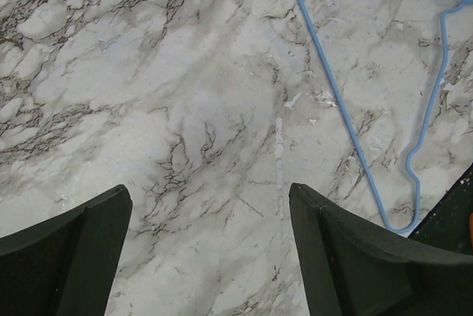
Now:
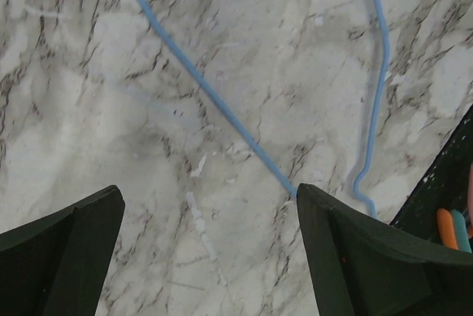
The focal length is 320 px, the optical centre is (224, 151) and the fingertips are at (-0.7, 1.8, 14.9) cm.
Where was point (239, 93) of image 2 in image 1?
[336, 55]
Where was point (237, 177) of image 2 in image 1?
[318, 120]
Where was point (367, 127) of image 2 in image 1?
[423, 116]
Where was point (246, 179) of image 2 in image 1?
[324, 124]
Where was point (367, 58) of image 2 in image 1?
[429, 63]
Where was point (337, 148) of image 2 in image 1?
[397, 125]
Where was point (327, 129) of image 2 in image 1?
[392, 107]
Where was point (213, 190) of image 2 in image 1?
[297, 123]
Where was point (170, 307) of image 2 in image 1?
[228, 223]
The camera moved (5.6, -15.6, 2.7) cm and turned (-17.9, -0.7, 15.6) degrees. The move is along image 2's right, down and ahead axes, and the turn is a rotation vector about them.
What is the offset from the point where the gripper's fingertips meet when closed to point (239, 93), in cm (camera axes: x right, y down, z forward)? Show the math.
Same point in image 1: (336, 55)
Lens distortion: small
With the camera's turn undone = (336, 55) rotated by (17.9, 0.7, -15.6) degrees = (310, -104)
Shift in y = -104 - 93 = -197 px
Pixels from centre = -104 - 151 = -255 px
Depth = (focal length * move down - pixels from centre * move ahead) / shift = (320 * (-15.6) - (-255) * 2.7) / (-197) = (-4992 - (-688.5)) / (-197) = -4303.5 / (-197) = 21.8 cm
Right of the camera = (x - centre x) * depth / focal length = (239 - 224) * 21.8 / 320 = 1.0 cm
Down from the camera = (y - centre y) * depth / focal length = (93 - 151) * 21.8 / 320 = -4.0 cm
Offset = (right, down, depth) - fingertips = (1.0, -4.0, 21.8) - (-0.7, 1.8, 14.9) = (1.7, -5.8, 6.9) cm
Between the fingers? no
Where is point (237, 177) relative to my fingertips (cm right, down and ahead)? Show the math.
Same point in image 1: (318, 120)
Lens distortion: small
With the camera's turn undone = (318, 120) rotated by (17.9, 0.7, -15.6) degrees = (304, -15)
Shift in y = -15 - 177 = -192 px
Pixels from centre = -15 - 151 = -166 px
Depth = (focal length * move down - pixels from centre * move ahead) / shift = (320 * (-15.6) - (-166) * 2.7) / (-192) = (-4992 - (-448.2)) / (-192) = -4543.8 / (-192) = 23.7 cm
Right of the camera = (x - centre x) * depth / focal length = (237 - 224) * 23.7 / 320 = 1.0 cm
Down from the camera = (y - centre y) * depth / focal length = (177 - 151) * 23.7 / 320 = 1.9 cm
Offset = (right, down, depth) - fingertips = (1.0, 1.9, 23.7) - (-0.7, 1.8, 14.9) = (1.7, 0.1, 8.8) cm
Between the fingers? no
